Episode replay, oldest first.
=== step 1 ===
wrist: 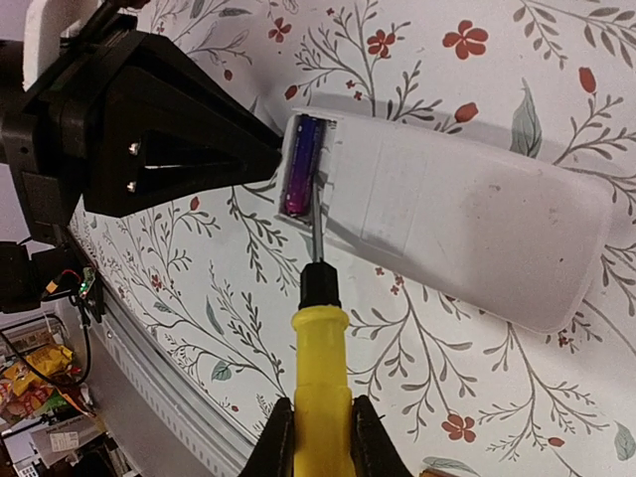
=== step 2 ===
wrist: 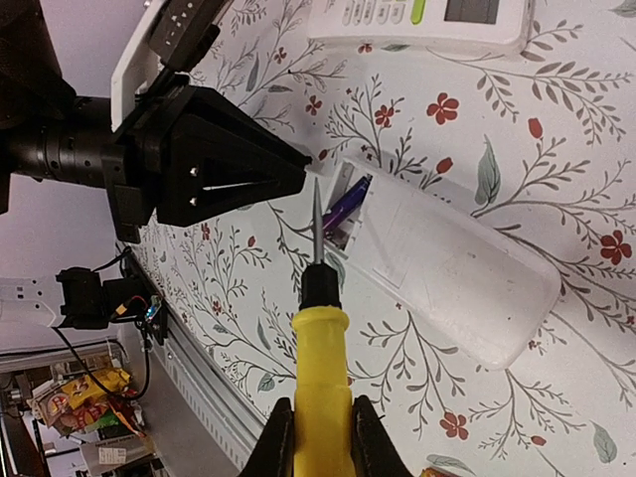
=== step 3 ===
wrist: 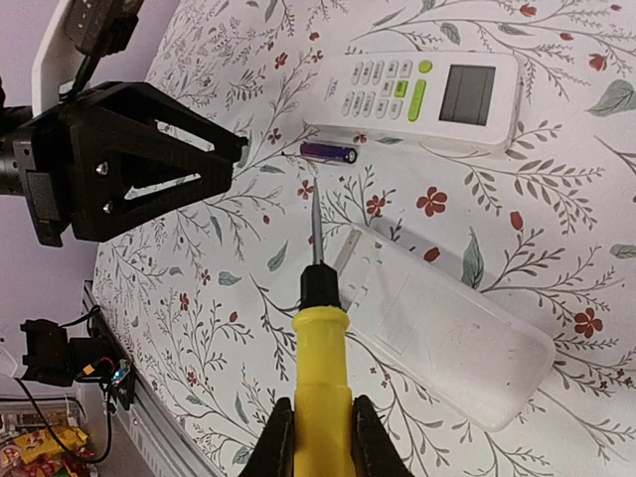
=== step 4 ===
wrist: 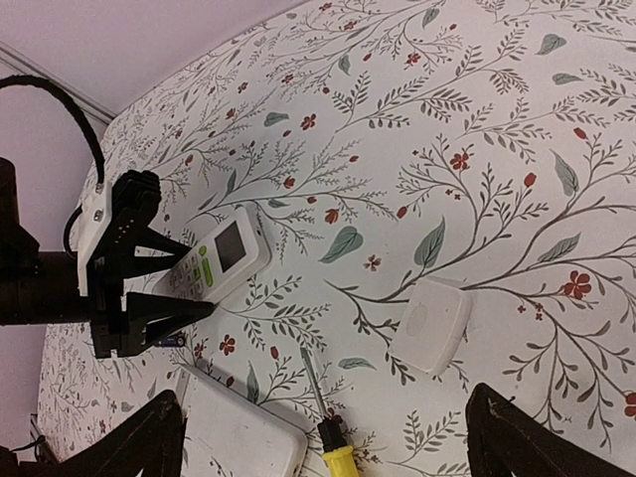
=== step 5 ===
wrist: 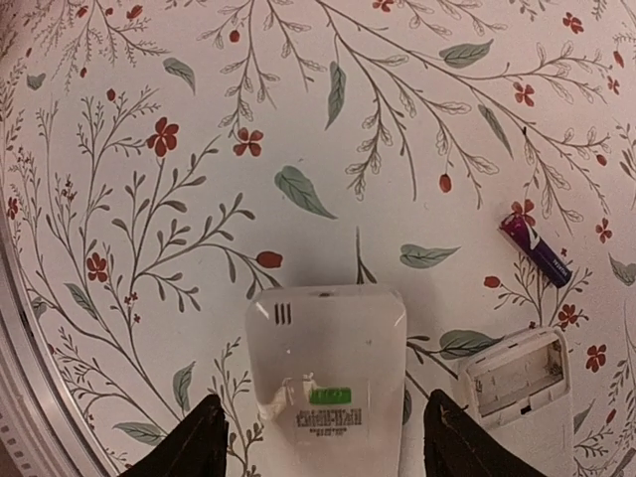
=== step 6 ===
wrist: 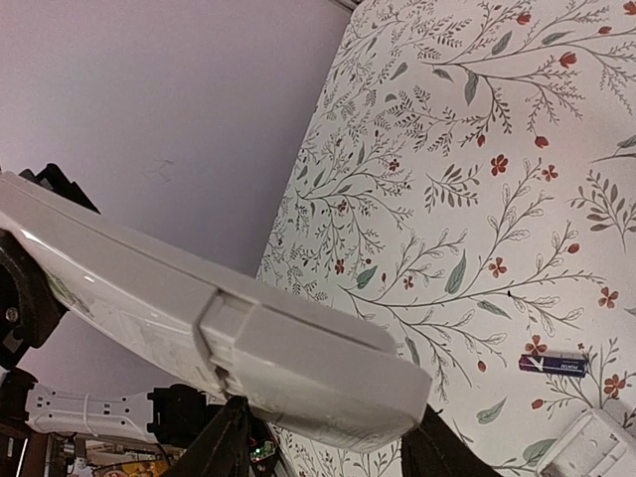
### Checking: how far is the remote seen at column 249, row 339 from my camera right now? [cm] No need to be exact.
6

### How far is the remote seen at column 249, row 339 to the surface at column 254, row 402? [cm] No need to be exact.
3

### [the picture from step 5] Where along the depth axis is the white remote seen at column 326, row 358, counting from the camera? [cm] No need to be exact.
12

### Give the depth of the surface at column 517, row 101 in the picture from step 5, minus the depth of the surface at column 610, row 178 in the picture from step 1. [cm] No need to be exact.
5

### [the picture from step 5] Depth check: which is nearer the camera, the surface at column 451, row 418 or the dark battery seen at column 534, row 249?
surface at column 451, row 418

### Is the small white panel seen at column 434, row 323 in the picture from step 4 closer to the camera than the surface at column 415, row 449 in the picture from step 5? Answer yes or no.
no

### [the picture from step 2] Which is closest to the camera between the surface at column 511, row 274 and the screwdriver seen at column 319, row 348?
screwdriver seen at column 319, row 348

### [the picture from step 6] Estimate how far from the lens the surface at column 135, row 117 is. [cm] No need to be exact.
48

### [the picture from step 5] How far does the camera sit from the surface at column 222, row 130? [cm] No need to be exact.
15

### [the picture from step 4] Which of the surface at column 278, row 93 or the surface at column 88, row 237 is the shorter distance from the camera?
surface at column 88, row 237

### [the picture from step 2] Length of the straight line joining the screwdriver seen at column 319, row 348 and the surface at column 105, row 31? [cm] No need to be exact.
67

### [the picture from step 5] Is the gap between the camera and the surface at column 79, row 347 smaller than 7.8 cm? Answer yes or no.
no

